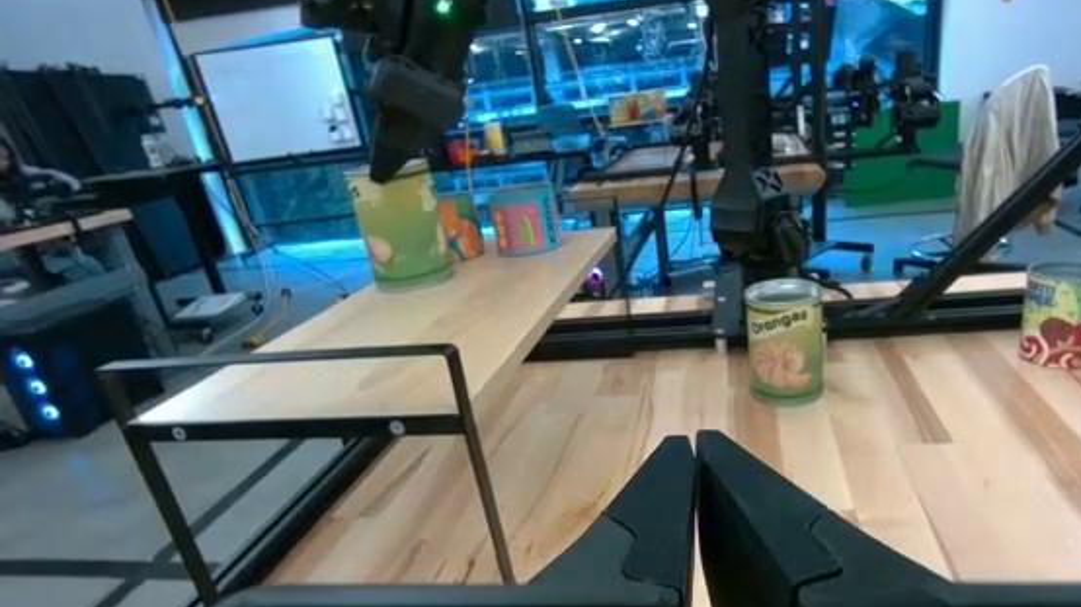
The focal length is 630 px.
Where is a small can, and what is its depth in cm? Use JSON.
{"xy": [521, 205], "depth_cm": 57.1}
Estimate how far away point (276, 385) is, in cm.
35.9
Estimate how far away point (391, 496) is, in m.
0.507
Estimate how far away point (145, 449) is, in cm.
34.4
